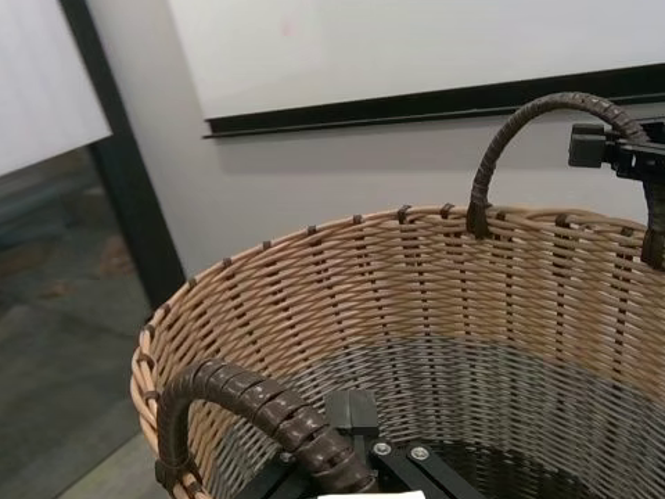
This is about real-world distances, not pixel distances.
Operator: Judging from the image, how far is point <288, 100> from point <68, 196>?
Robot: Roughly 77 centimetres in a straight line.
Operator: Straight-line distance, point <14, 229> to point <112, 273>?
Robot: 33 centimetres
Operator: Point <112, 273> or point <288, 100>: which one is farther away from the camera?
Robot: Point <112, 273> is further.
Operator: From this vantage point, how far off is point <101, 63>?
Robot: Maybe 163 centimetres.
